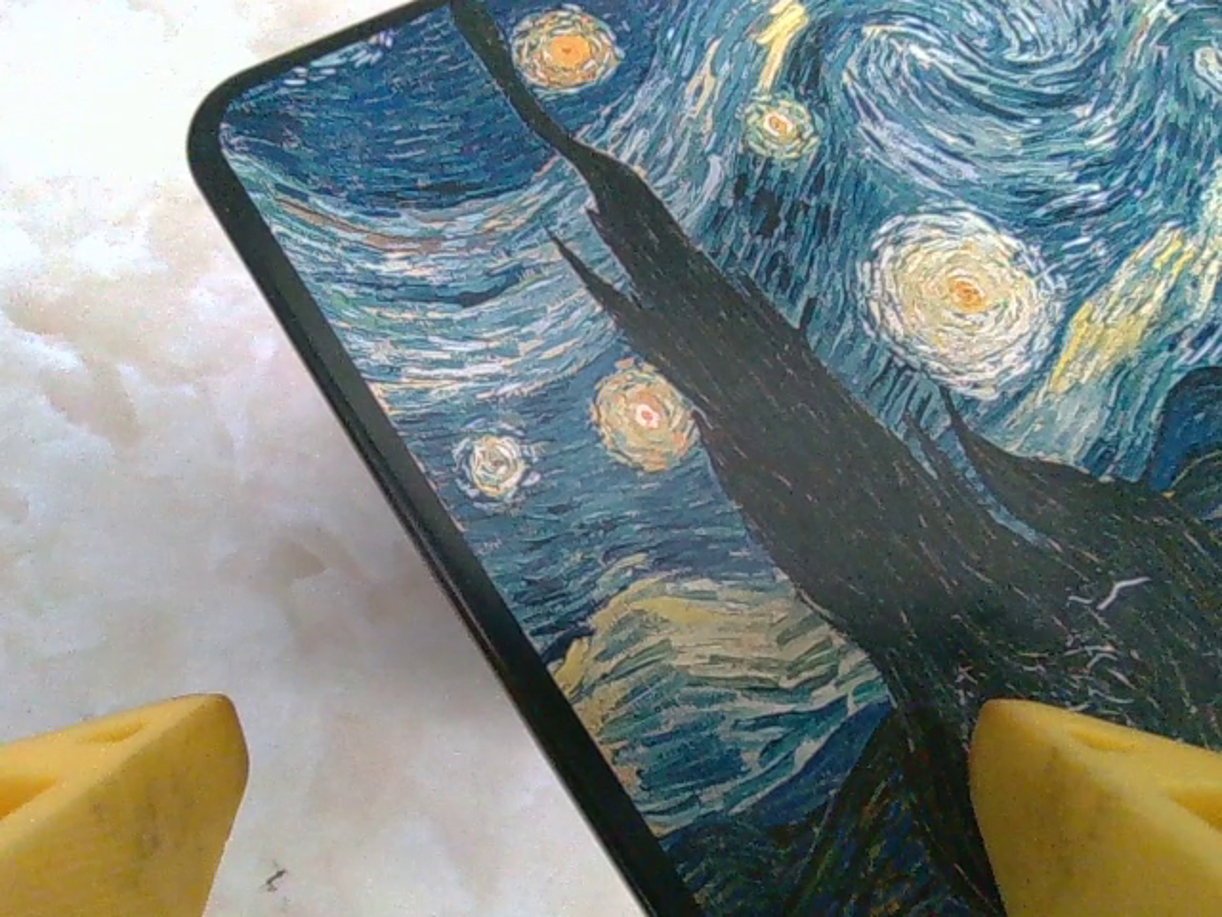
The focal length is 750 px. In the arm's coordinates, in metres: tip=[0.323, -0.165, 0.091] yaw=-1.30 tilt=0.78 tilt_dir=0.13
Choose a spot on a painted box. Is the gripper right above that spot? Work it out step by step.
Painted box: at (764, 383)
Spot straight below the gripper: (604, 739)
Error right in the picture ~ 0.023 m
Error up in the picture ~ 0.051 m
Picture right, in the arm's axes = (cos(yaw), sin(yaw)) = (cos(-1.30), sin(-1.30)) = (0.267, -0.964)
Picture up, in the arm's axes = (-sin(yaw), cos(yaw)) = (0.964, 0.267)
Move = error right * picture right + error up * picture up = 0.023 * (0.267, -0.964) + 0.051 * (0.964, 0.267) = (0.055, -0.009) m
Target = tip + move = (0.323, -0.165) + (0.055, -0.009) = (0.378, -0.174) m
Length of the move = sqrt(0.055**2 + (-0.009)**2) = 0.056 m
Lined up (within 0.02 m)? 0.056 >= 0.02, so no
